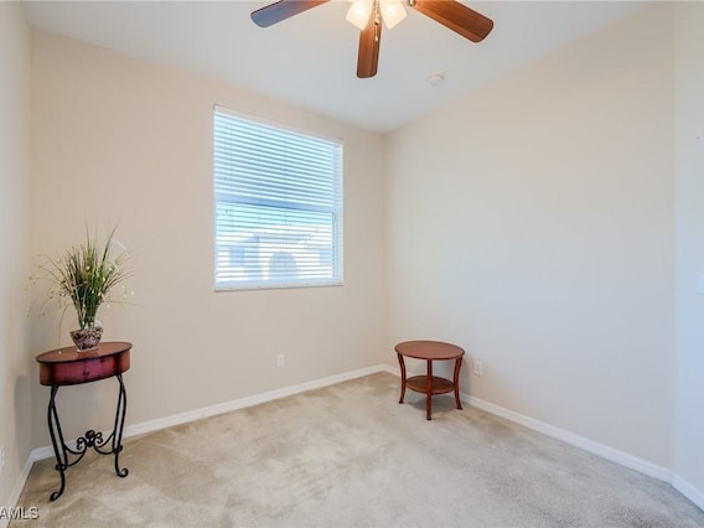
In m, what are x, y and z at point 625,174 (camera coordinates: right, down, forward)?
(1.67, -0.55, 2.13)

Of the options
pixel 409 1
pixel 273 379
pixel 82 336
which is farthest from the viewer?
pixel 273 379

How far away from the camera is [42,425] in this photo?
7.12 feet

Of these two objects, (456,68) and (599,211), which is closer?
(599,211)

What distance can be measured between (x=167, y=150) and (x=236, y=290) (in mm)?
1217

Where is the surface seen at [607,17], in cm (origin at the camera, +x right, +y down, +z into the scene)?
(156, -150, 211)

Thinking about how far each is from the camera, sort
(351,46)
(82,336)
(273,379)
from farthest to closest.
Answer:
(273,379)
(351,46)
(82,336)

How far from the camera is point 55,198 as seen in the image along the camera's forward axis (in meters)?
2.23

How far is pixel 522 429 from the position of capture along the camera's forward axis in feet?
8.45

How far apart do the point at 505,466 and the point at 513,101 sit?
8.56 feet

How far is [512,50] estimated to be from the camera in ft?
7.95

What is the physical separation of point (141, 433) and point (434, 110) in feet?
12.0

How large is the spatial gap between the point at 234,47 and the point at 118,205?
1376 mm

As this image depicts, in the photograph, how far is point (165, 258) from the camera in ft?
8.57

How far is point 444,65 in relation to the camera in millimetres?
2606

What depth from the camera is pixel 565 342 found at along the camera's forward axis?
2430mm

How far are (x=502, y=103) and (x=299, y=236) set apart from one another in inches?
82.9

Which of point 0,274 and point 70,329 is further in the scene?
point 70,329

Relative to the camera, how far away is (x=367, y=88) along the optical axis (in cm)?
294

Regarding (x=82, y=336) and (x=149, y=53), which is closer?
(x=82, y=336)

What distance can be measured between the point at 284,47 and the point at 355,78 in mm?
633

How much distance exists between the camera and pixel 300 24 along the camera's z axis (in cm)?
215

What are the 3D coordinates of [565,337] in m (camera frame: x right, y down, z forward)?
(1.50, 0.52, 2.43)
